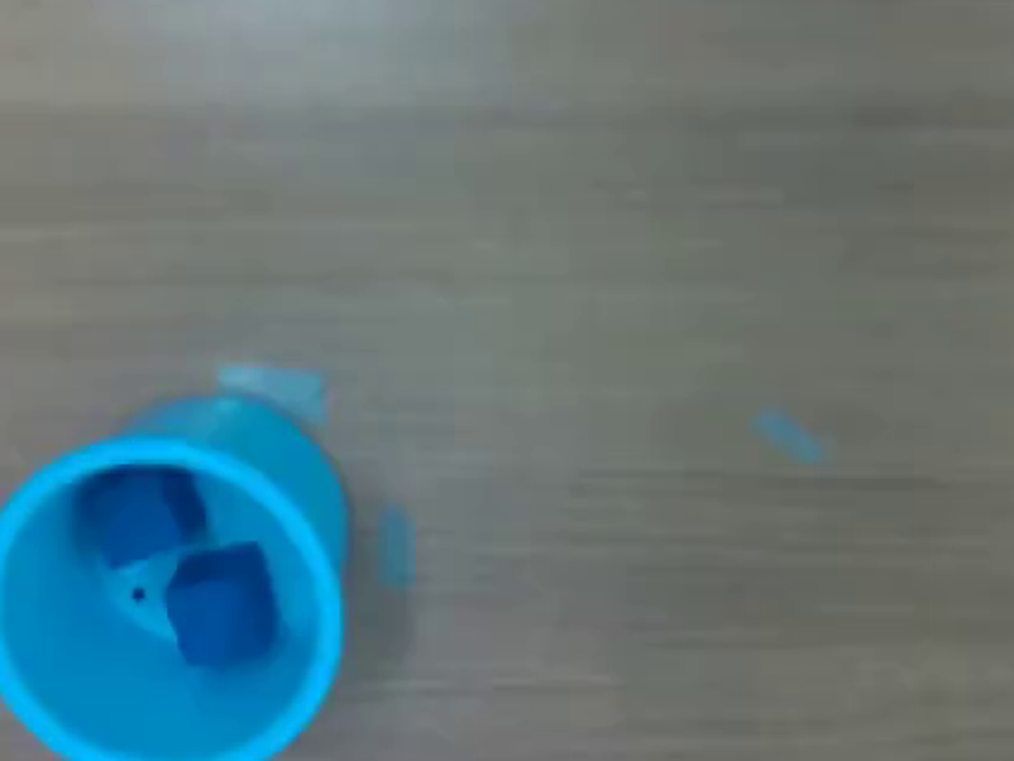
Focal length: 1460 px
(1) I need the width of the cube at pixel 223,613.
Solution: 3.2 cm
